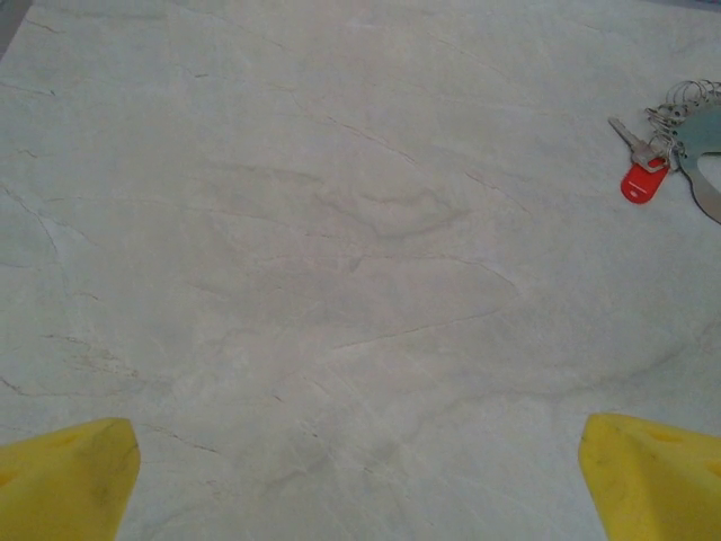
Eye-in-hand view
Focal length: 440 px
Question: Along the viewing direction, how far away is the red-tagged key at (643, 179)?
(A) 102 millimeters
(B) 178 millimeters
(C) 310 millimeters
Answer: C

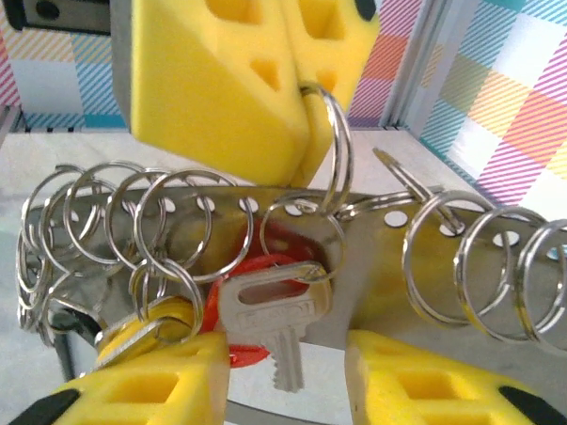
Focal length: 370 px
Question: Along the viewing direction, how far away is the key at (268, 308)?
(A) 16 millimeters
(B) 48 millimeters
(C) 28 millimeters
(D) 82 millimeters
Answer: D

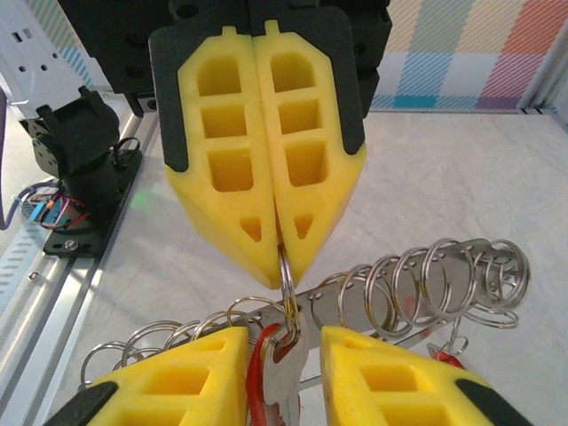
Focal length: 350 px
Question: Along the viewing direction, how far away is the red tag at (256, 385)?
(A) 82 millimeters
(B) 38 millimeters
Answer: A

